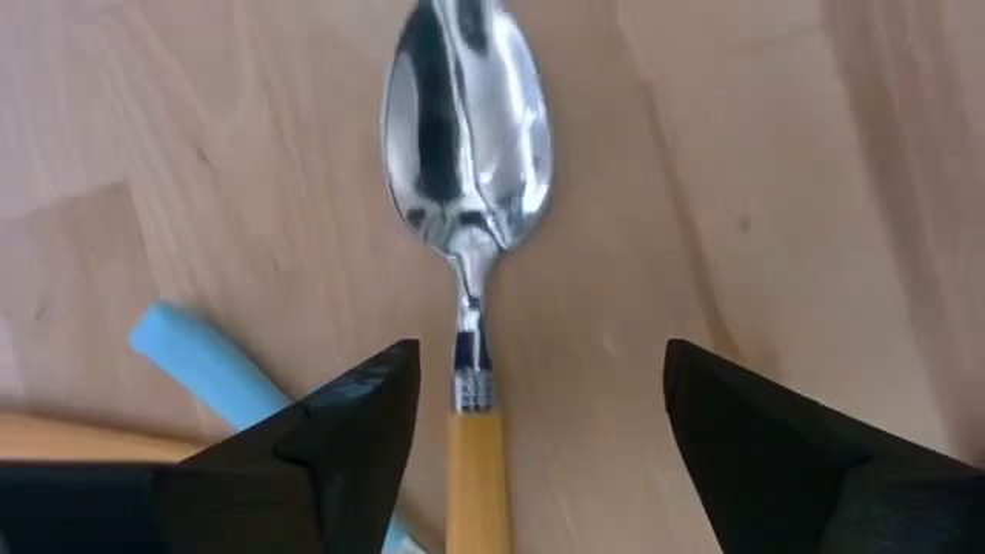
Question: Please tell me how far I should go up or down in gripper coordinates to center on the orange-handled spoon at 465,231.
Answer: up by 1.0 inches

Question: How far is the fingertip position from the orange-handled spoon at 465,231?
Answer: 1.4 inches

